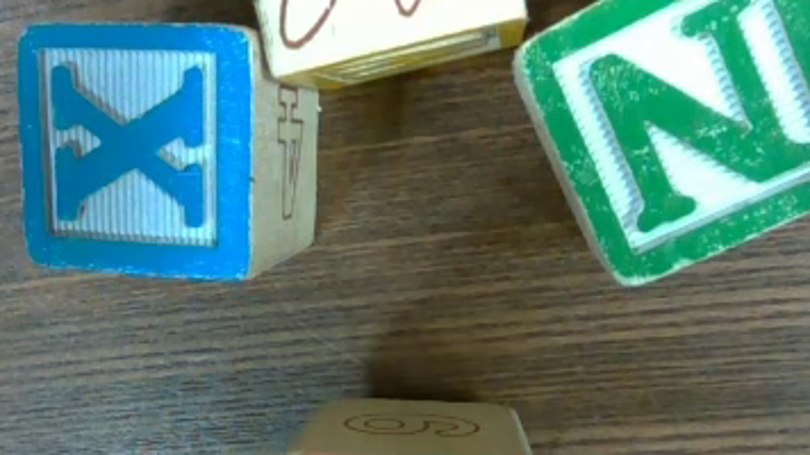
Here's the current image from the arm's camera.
Suppose a bug flipped the camera feed horizontally. Would the green cube at (683, 83) then show up to the left or right of the blue cube at (169, 137)? Left.
Someone meant to say 'the left one' of the blue cube at (169, 137) and the green cube at (683, 83), as the camera sees them, but said 'the right one' by mistake. Which did they intend, the green cube at (683, 83) or the blue cube at (169, 137)? The blue cube.
